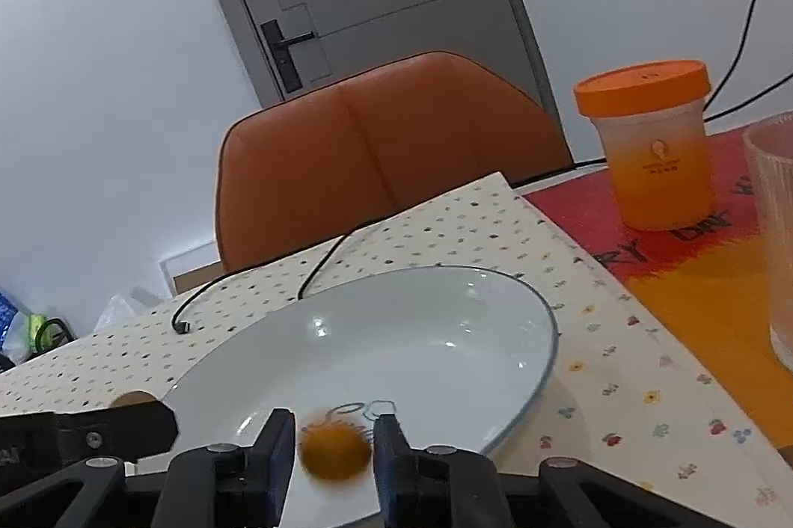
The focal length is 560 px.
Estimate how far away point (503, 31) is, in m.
1.567
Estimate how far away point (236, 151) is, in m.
0.701
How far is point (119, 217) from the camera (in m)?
1.808
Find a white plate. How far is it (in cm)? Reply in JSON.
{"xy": [450, 348], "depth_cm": 29.1}
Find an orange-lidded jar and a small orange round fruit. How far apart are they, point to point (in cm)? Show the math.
Orange-lidded jar: pixel (645, 112), depth ≈ 30.5 cm
Small orange round fruit: pixel (334, 449), depth ≈ 12.4 cm
Gap in the image plane ≈ 24.9 cm
Depth gap = 30.5 − 12.4 = 18.1 cm
Straight-line distance = √(gap in the image plane² + depth gap²) = √(24.9² + 18.1²) = 30.8 cm
